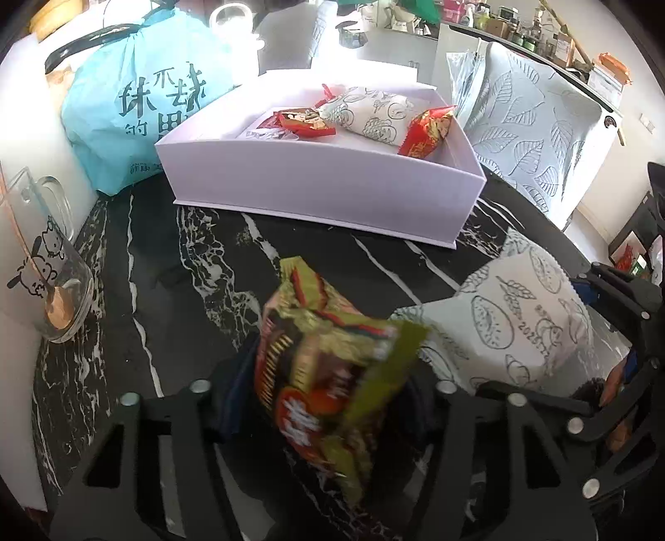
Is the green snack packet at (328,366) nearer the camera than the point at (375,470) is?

yes

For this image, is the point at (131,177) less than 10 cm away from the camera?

no

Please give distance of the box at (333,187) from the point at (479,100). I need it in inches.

about 32.0 in

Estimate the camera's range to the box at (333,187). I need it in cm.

about 14.8 cm

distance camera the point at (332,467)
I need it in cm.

about 6.6 cm

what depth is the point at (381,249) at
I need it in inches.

about 6.4 in

